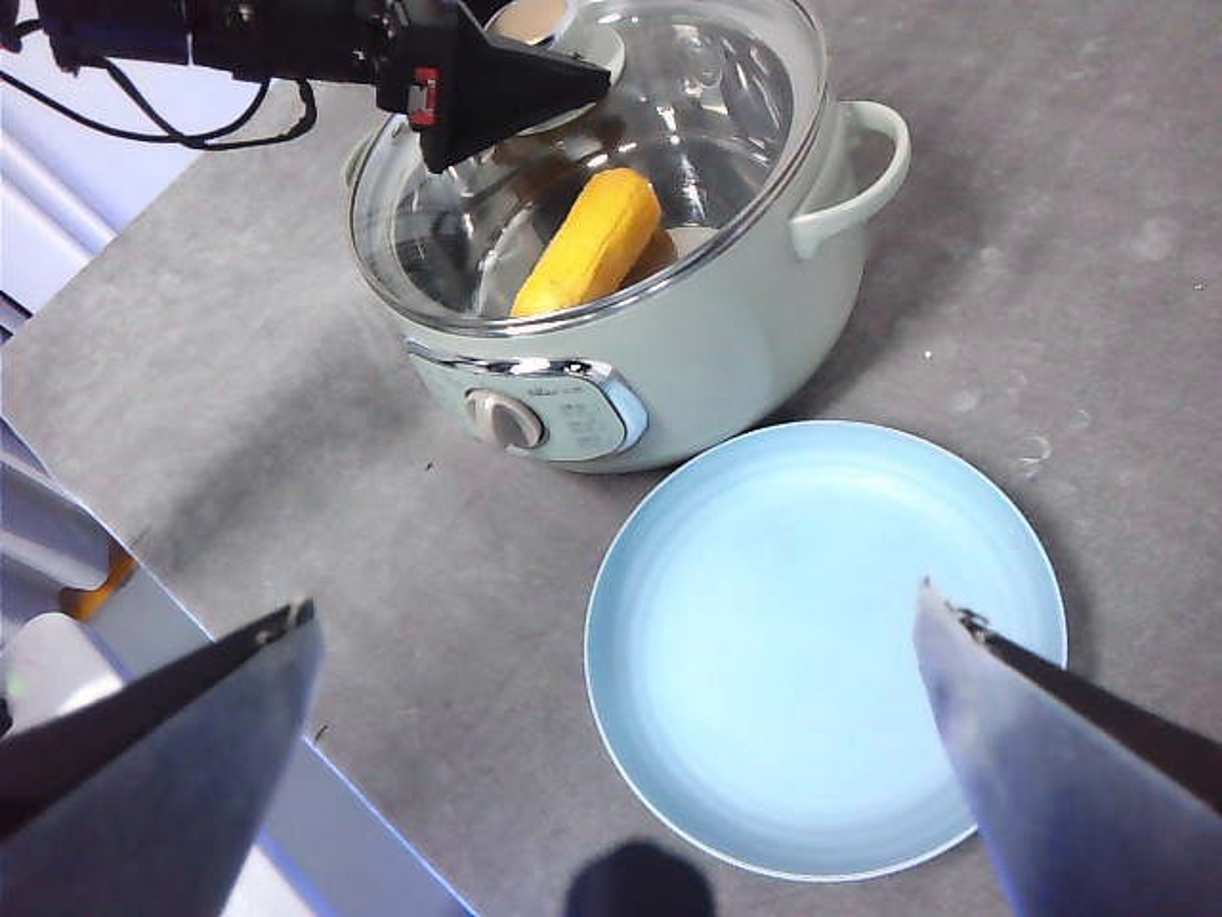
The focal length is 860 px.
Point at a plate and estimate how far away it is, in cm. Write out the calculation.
Pixel: (821, 640)
Edges: (703, 851), (926, 441)
Apparent size = sqrt((926 - 703)^2 + (851 - 441)^2) = 467 px
True size: about 20.0 cm
Depth = focal length * true size / apparent size = 860 * 20.0 / 467 = 36.8 cm
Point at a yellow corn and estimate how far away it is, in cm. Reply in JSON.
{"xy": [589, 237], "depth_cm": 44.4}
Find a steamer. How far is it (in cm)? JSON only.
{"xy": [669, 365], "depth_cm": 37.4}
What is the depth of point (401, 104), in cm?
39.2
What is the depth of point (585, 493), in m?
0.469
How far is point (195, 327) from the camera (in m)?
0.674
